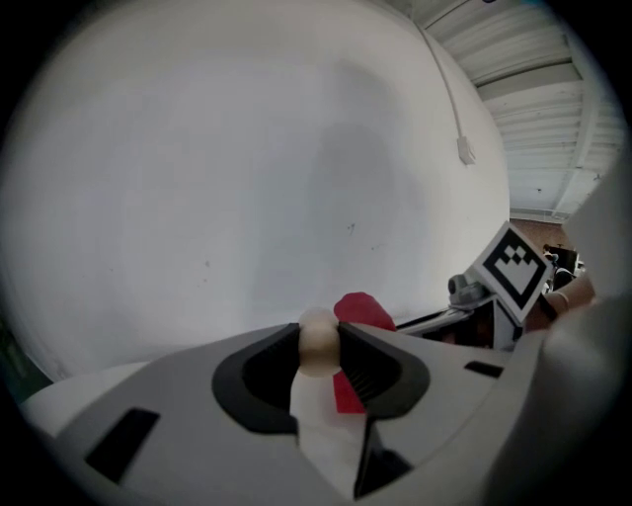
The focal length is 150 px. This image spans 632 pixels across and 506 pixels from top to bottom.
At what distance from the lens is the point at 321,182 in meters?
0.230

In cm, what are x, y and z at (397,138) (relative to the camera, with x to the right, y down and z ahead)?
(18.3, -26.0, 26.3)

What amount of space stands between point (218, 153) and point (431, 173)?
0.478 meters

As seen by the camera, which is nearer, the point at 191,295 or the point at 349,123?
the point at 191,295

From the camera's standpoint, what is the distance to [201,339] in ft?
0.650

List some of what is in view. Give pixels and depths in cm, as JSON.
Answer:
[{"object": "cloth", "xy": [363, 309], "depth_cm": 16.8}]

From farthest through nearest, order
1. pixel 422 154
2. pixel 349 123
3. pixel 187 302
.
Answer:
pixel 422 154, pixel 349 123, pixel 187 302

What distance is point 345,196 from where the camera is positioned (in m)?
0.248

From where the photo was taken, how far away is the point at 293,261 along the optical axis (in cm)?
23.6

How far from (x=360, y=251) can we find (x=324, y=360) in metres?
0.216

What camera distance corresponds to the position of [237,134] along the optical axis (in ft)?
0.568

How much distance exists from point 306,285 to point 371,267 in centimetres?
13.7

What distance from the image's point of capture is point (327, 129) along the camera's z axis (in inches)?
8.48

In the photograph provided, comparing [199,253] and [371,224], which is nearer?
[199,253]

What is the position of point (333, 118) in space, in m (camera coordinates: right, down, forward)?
(0.030, -0.245, 0.213)

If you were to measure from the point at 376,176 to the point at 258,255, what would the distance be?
0.261 m

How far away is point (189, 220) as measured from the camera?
174mm

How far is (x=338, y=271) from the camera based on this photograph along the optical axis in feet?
0.869
